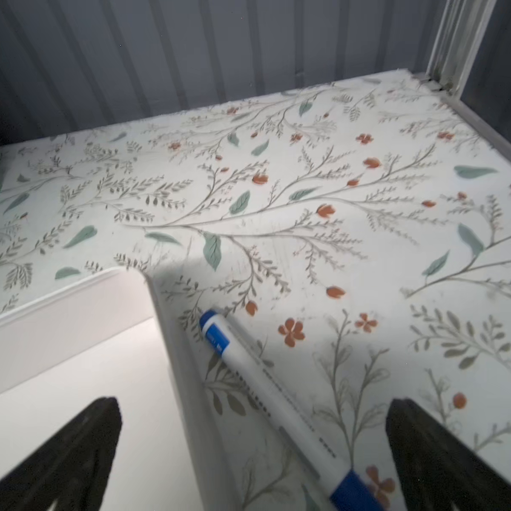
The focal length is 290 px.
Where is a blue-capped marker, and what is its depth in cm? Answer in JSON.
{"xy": [349, 495], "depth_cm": 11.8}
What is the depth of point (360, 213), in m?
0.23
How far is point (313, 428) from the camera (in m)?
0.14
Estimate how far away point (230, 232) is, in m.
0.24
